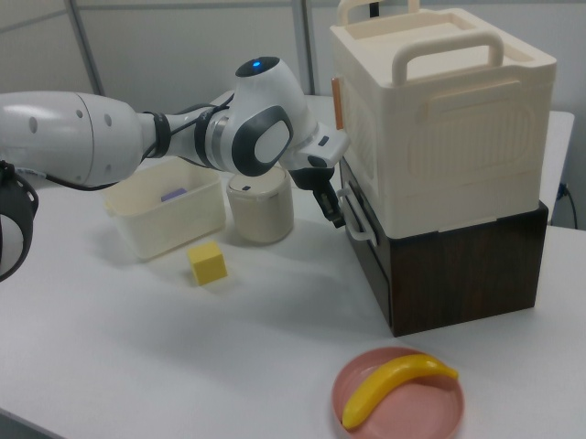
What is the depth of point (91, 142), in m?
0.608
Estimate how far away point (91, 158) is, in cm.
61.4
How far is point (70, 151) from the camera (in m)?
0.595
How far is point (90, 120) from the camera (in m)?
0.610
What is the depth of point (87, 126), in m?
0.606
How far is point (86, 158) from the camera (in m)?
0.610
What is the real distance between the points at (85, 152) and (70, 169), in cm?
2.5
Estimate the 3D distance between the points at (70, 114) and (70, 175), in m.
0.066
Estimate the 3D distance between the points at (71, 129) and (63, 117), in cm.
1.5
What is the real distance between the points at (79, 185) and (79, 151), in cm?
5.1
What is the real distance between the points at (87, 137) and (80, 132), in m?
0.009
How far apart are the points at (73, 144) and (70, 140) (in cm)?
0.5
